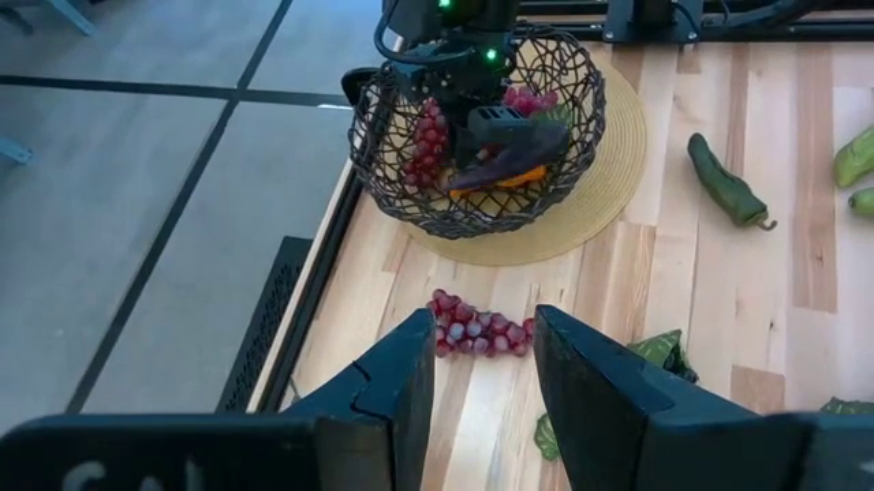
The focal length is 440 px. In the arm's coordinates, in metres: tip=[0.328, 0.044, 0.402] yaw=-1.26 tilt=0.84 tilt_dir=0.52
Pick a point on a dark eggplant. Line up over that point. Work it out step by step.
Dark eggplant: at (512, 141)
Going straight down, the gripper lands at: (539, 437)
Error right in the image ≈ 0.006 m (as if seen from straight overhead; perspective puts the point's pixel left of the landing spot)
Error up in the image ≈ 0.250 m
Image right, in the arm's axes = (cos(yaw), sin(yaw)) = (cos(-1.26), sin(-1.26)) = (0.306, -0.952)
Image up, in the arm's axes = (-sin(yaw), cos(yaw)) = (0.952, 0.306)
Move = error right × image right + error up × image up = 0.006 × (0.306, -0.952) + 0.250 × (0.952, 0.306) = (0.240, 0.071) m
Target = tip + move = (0.328, 0.044) + (0.240, 0.071) = (0.568, 0.115) m
Distance to move = √(0.240² + 0.071²) = 0.250 m
Lined up already (within 0.02 m)? 0.250 ≥ 0.02, so no
